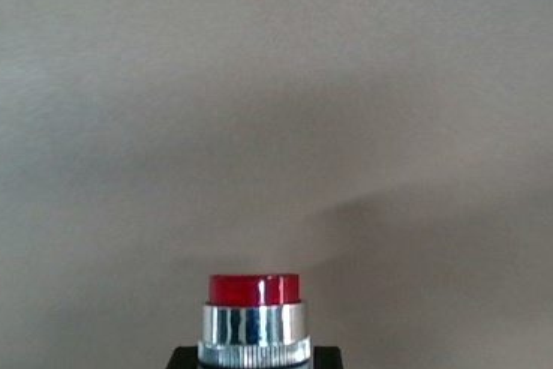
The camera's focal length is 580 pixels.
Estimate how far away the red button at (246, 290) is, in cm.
15.2
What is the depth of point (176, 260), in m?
0.192
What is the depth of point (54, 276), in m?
0.199
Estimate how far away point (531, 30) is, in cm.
16.3
